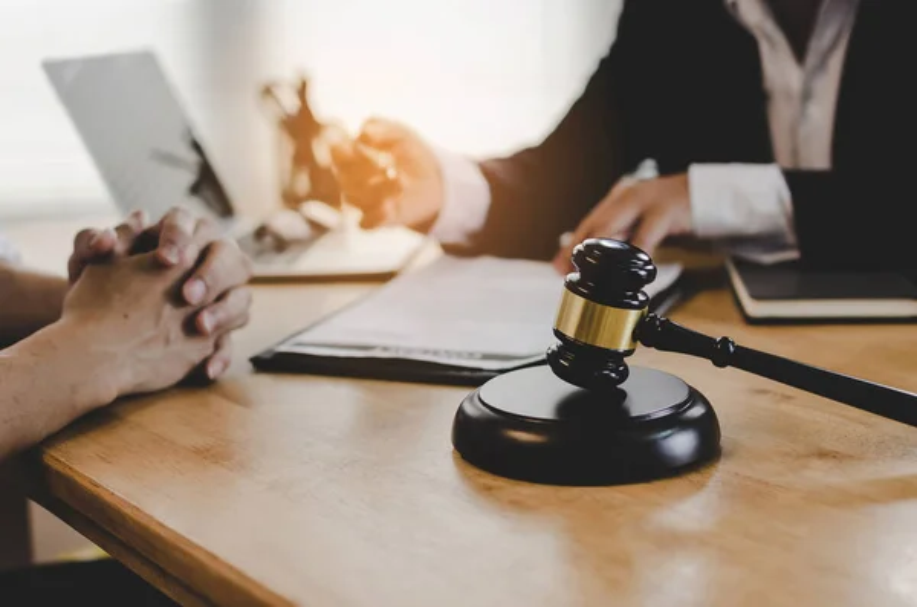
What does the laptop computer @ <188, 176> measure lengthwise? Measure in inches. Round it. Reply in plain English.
Probably 12 inches.
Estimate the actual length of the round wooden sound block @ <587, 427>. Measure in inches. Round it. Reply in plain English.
Best guess, 5 inches.
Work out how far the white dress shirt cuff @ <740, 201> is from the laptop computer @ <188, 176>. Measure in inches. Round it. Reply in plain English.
Close to 17 inches.
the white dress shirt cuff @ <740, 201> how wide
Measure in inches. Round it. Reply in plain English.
Approximately 3 inches.
